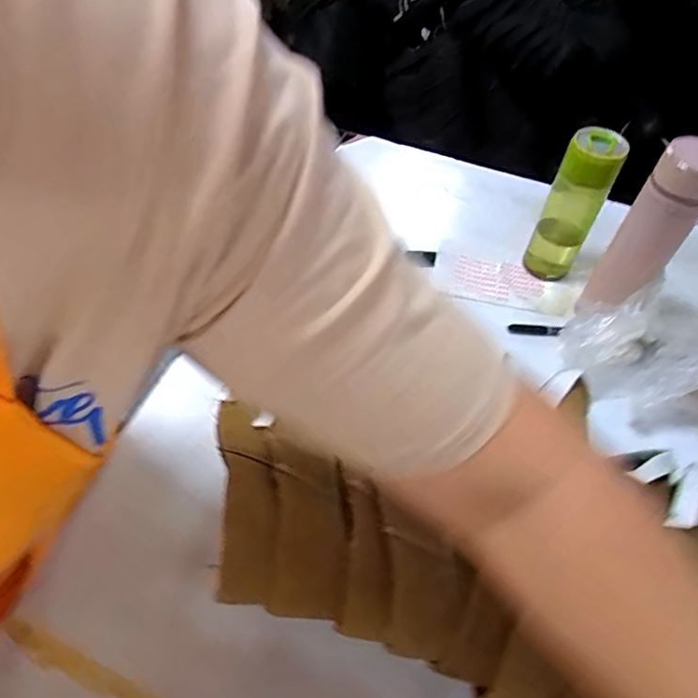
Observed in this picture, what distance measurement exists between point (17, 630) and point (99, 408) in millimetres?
388

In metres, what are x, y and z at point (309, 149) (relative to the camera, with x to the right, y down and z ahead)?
(-0.012, -0.059, 0.160)

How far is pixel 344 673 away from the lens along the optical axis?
0.44 m

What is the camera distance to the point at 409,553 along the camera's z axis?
37.6cm

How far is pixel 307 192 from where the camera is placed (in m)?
0.16

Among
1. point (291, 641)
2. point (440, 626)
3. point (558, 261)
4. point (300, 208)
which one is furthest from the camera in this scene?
point (558, 261)

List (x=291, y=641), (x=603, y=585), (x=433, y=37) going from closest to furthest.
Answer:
(x=603, y=585), (x=291, y=641), (x=433, y=37)

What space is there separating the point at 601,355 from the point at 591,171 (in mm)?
212

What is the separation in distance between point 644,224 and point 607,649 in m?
0.54

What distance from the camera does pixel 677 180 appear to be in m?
0.54

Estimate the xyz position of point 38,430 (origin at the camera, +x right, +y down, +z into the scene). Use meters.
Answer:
(-0.109, 0.029, 0.187)

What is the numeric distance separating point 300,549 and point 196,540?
18.6 centimetres

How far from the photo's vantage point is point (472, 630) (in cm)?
37.1

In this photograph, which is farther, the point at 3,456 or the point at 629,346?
the point at 629,346

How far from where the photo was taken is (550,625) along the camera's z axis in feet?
0.76

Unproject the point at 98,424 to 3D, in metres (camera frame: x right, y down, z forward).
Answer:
(-0.096, 0.029, 0.204)

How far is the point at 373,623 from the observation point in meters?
0.38

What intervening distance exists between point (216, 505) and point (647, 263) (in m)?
0.59

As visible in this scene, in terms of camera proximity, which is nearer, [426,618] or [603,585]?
[603,585]

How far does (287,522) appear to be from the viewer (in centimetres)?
37.9

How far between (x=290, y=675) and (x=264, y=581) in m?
0.13

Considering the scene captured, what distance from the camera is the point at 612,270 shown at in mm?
762

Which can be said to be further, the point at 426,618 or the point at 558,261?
the point at 558,261
